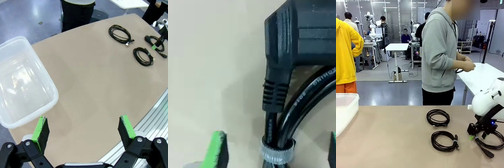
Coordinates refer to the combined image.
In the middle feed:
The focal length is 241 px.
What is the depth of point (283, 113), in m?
0.139
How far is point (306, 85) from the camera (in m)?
0.133
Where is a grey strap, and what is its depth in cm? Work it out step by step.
Location: (276, 151)
Edges: (261, 154), (293, 151)
Size in the image = √((293 - 261)² + (154 - 151)²) = 32 px
Real size ≈ 1.9 cm
Depth = focal length × real size / size in the image = 241 × 1.9 / 32 = 14.3 cm
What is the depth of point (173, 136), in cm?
16.9
